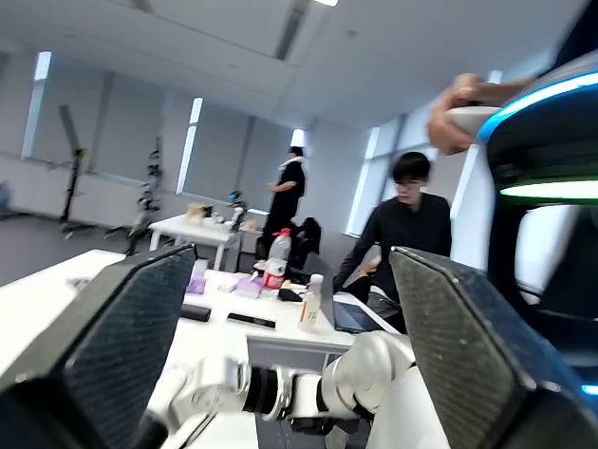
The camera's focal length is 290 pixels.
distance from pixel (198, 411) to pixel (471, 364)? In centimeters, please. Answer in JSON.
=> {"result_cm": 37.5}
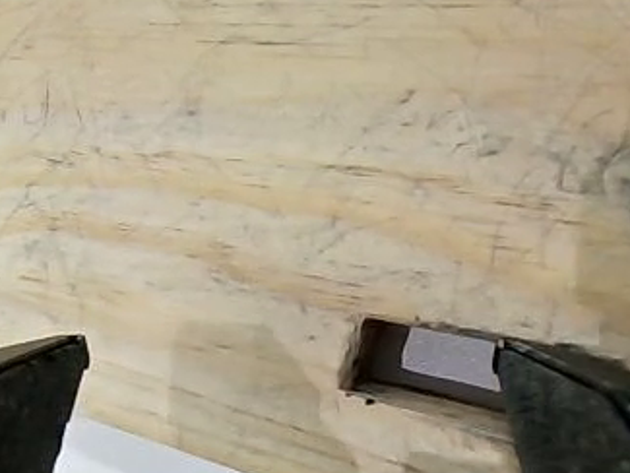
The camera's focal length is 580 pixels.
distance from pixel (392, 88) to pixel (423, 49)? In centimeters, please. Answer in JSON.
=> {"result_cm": 0.9}
